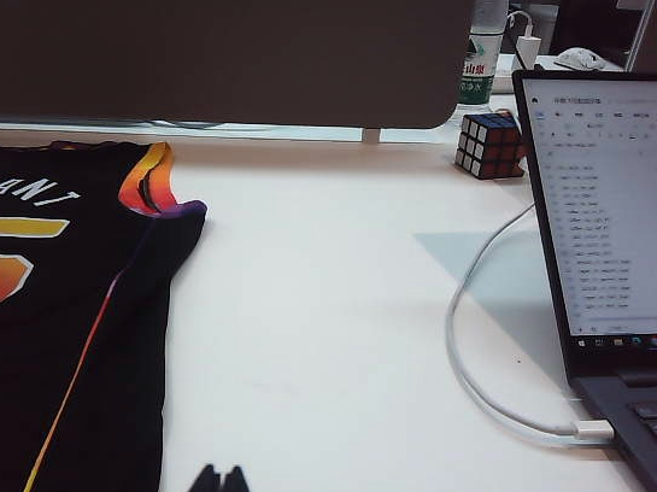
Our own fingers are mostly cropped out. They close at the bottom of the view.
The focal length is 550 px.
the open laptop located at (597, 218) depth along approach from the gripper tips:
25 cm
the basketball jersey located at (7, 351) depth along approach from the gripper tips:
20 cm
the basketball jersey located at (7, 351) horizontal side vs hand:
Left
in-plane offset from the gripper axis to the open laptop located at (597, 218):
Right 20 cm, then down 6 cm
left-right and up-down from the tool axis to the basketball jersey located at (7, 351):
Left 16 cm, then down 13 cm
